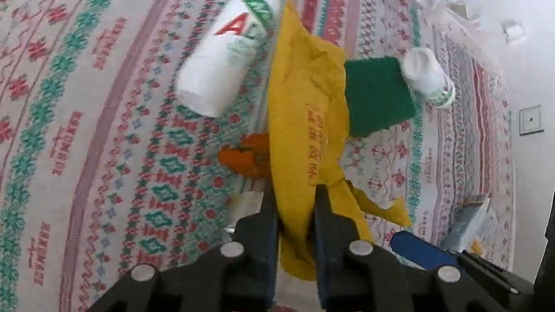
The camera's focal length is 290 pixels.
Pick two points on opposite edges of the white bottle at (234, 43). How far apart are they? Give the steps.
Actual span ≈ 3.3 cm
Edge pixels: (208, 29), (255, 56)
Span in the image = √((255 - 208)² + (56 - 29)²) = 54 px
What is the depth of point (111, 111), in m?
0.15
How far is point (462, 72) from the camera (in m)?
0.38
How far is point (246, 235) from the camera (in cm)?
8.3
